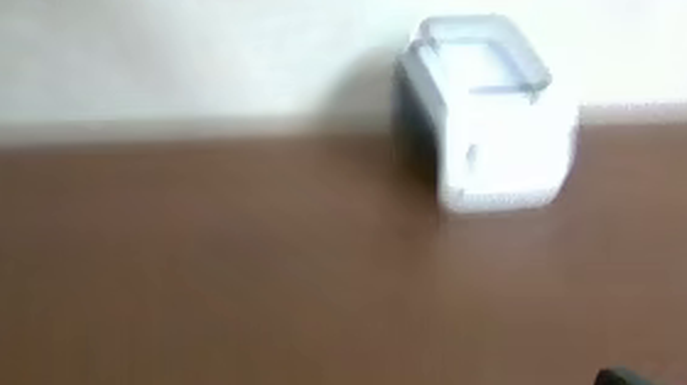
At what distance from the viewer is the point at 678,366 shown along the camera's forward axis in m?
0.431

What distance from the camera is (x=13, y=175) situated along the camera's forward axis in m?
0.538

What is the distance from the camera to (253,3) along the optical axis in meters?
0.603

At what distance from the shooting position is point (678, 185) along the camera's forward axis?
614 mm

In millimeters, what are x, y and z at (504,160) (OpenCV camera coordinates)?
(102, -22, 550)

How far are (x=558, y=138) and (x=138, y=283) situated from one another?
11.51 inches

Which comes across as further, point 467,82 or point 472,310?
point 467,82

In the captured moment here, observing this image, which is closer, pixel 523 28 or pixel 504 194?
pixel 504 194

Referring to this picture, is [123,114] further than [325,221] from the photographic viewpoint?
Yes

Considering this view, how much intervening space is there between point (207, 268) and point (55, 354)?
10.7 centimetres

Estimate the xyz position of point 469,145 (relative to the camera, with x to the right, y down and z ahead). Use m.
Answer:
(0.079, -0.031, 0.539)

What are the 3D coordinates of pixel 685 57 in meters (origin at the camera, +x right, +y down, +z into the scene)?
(0.280, -0.114, 0.715)

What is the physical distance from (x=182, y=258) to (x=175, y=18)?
215mm

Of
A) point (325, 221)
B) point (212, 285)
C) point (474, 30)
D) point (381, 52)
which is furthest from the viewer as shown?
point (381, 52)

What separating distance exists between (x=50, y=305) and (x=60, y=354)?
1.62 inches

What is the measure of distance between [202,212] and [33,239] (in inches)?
4.33

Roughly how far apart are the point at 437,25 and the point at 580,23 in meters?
0.138

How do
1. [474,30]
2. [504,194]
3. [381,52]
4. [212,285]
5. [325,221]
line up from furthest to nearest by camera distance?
[381,52]
[474,30]
[504,194]
[325,221]
[212,285]

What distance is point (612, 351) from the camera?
1.426 ft

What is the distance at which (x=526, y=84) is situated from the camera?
0.568 meters

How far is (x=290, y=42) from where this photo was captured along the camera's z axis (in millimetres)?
625

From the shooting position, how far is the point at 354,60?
2.116 feet

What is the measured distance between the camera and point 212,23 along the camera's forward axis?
60.2cm
